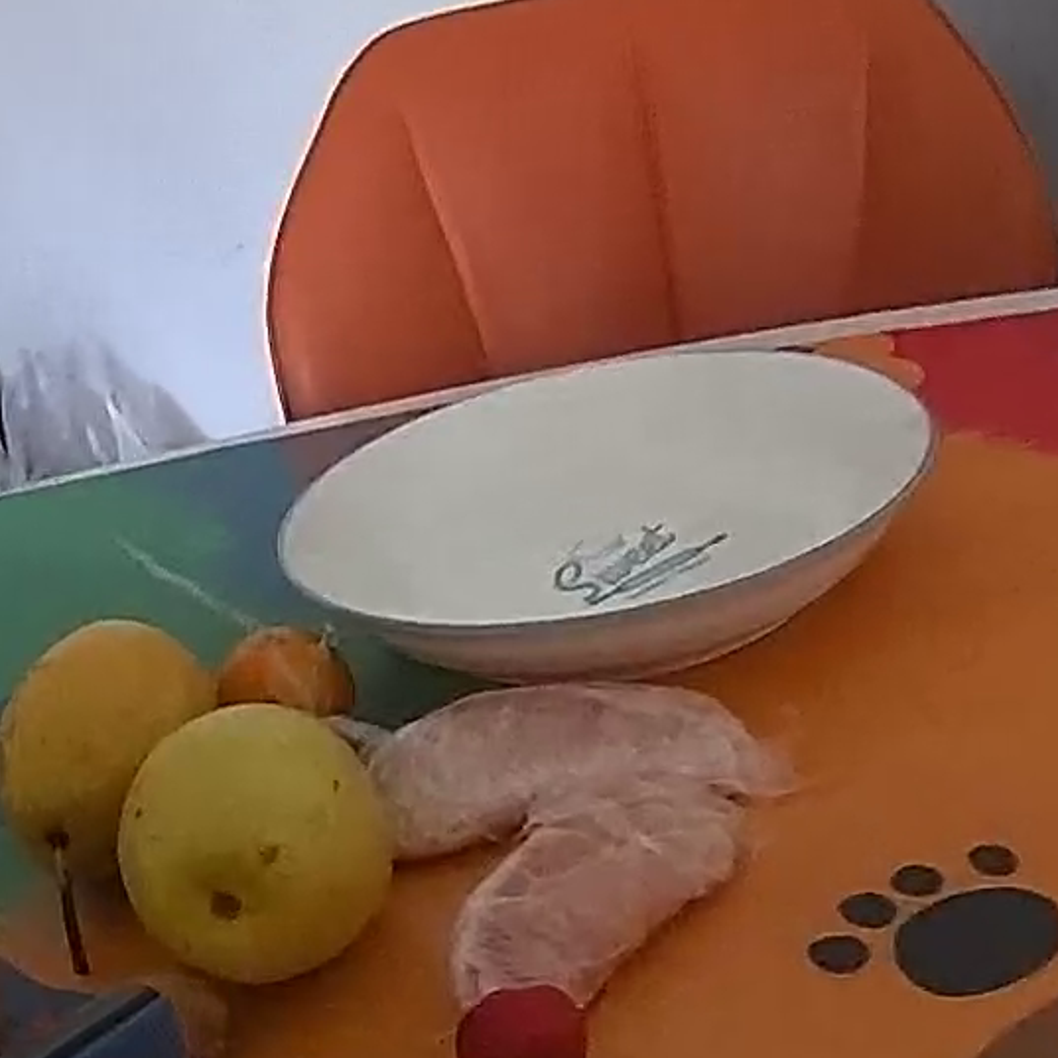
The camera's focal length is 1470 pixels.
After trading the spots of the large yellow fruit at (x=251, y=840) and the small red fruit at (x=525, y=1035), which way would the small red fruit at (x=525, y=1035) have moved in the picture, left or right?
left
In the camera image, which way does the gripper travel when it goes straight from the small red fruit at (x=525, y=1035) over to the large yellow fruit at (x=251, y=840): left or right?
left
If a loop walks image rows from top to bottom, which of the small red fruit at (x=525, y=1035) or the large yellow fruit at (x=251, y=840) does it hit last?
the small red fruit
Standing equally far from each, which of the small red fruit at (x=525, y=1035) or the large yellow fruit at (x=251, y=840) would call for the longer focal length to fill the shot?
the small red fruit
